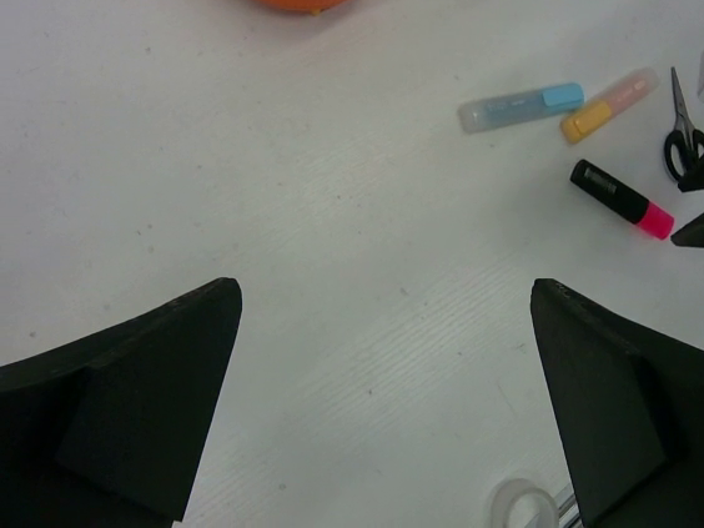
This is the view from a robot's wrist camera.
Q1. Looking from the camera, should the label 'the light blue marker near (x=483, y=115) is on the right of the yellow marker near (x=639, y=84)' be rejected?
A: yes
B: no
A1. A

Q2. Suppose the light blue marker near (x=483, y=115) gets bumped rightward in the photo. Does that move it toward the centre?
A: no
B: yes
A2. A

